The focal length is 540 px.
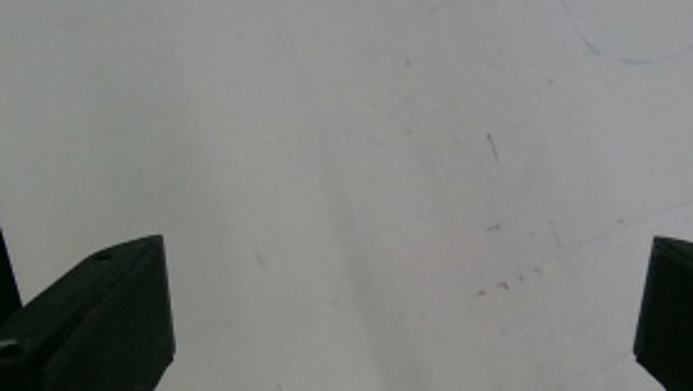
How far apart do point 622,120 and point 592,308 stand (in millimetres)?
95

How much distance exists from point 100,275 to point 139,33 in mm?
226

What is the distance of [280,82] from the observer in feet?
0.889

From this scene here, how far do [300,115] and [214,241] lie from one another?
0.244 ft

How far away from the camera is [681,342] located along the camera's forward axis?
8.4 cm

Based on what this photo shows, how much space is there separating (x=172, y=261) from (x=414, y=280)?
0.381 feet

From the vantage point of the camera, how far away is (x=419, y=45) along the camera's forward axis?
274 mm

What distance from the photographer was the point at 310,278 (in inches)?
10.02

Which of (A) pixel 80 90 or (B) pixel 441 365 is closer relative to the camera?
(B) pixel 441 365

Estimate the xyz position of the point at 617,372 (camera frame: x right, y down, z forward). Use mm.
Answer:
(128, 84, 246)

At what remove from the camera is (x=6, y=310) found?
35.7cm

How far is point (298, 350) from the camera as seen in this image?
0.816 ft

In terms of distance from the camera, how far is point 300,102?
0.269 meters

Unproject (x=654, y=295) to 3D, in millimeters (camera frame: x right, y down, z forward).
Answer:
(53, 17, 91)

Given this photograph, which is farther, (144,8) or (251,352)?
(144,8)

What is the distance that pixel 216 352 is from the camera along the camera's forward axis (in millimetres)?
249

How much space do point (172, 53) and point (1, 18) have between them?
0.089 m

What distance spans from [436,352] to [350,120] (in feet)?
0.392

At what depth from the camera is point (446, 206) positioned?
26.0 cm

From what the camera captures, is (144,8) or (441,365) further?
(144,8)

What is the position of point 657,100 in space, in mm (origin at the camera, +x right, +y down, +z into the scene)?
(156, -47, 270)
